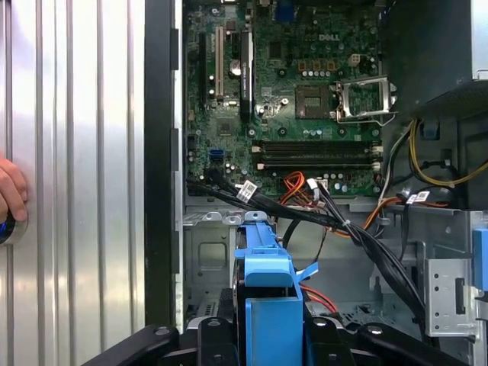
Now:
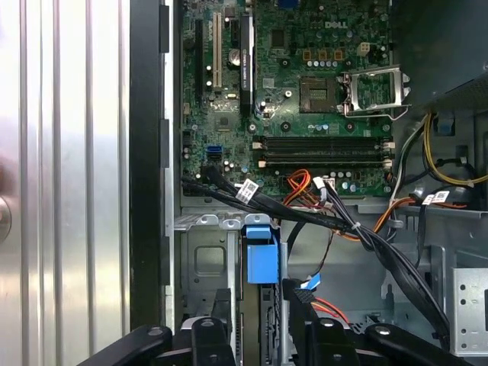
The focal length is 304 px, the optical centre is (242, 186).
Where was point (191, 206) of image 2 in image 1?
[194, 205]
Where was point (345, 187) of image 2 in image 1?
[337, 187]
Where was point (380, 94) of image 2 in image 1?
[370, 101]
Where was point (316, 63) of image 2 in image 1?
[310, 73]
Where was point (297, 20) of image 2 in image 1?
[293, 33]
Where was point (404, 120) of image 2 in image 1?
[392, 126]
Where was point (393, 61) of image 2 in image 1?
[382, 71]
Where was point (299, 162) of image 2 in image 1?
[294, 164]
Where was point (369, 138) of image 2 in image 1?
[359, 142]
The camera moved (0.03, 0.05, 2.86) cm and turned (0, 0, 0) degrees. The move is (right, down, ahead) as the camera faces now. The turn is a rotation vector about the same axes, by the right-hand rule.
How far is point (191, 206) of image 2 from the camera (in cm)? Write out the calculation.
Match in image 1: (194, 205)
Lens distortion: small
Without the rotation = (194, 205) rotated by (0, 0, 0) degrees = (194, 205)
Shift in x = 194 - 191 = 3 px, too small to triangulate
Estimated depth: about 35.7 cm
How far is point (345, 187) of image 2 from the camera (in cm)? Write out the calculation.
Match in image 1: (337, 187)
Lens distortion: small
Without the rotation = (337, 187) rotated by (0, 0, 0) degrees = (337, 187)
Shift in x = 337 - 345 = -8 px, too small to triangulate
Estimated depth: about 34.4 cm
